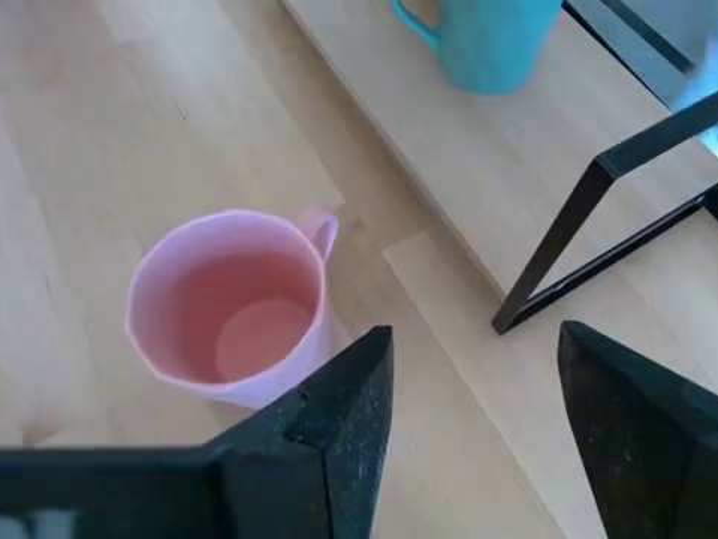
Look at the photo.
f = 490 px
1. After trading the spots of the pink mug seen at column 228, row 328 and the blue-grey mug seen at column 486, row 36, which way would the pink mug seen at column 228, row 328 have moved in the picture, right or left?
right
2. If the arm slides the blue-grey mug seen at column 486, row 36 to the right in the image, does that move it toward or away from the pink mug seen at column 228, row 328?
away from
